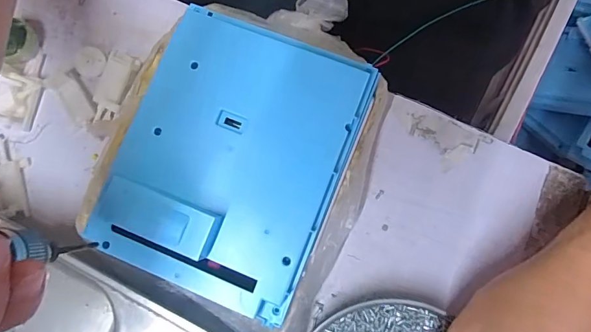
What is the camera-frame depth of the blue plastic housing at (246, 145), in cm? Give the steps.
Edge pixels: (281, 34), (177, 286)
True size across the view ≈ 15.6 cm
Size in pixels = √((281 − 177)² + (286 − 34)²) = 273 px
Focal length ≈ 410 px
Depth = focal length × true size / size in pixels = 410 × 15.6 / 273 = 23.4 cm
